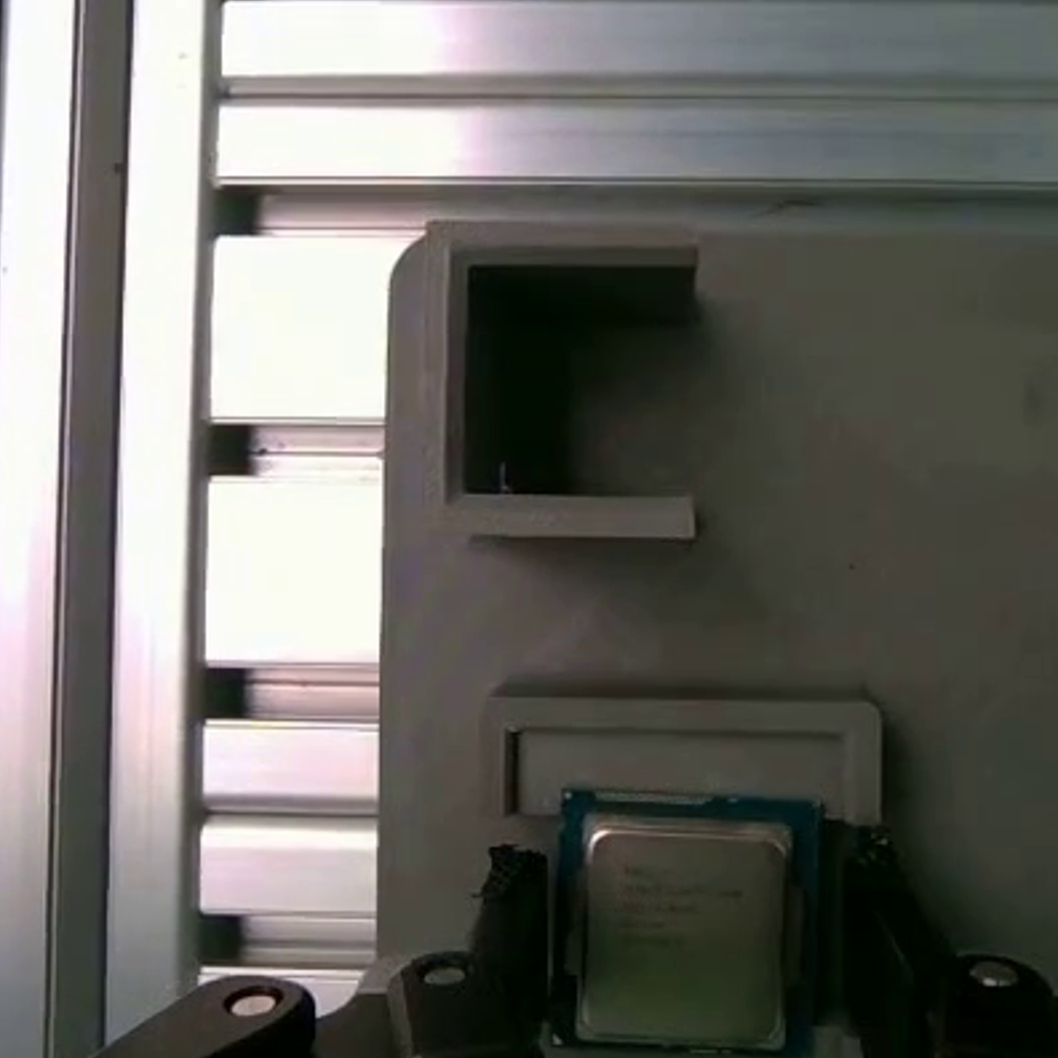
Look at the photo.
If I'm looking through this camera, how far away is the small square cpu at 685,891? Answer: Approx. 5.8 inches.
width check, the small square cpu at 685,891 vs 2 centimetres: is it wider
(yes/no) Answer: Yes.
